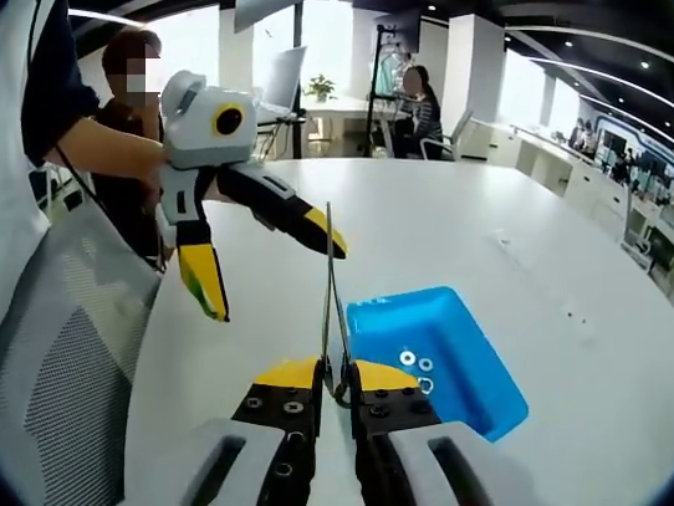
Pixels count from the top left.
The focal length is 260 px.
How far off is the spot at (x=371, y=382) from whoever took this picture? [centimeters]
9.1
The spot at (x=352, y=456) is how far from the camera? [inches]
6.8
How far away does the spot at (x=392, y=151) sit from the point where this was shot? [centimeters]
226.6
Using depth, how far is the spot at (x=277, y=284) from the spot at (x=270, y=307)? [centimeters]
4.2
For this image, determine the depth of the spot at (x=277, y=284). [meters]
0.339
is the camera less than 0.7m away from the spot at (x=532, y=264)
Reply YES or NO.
YES
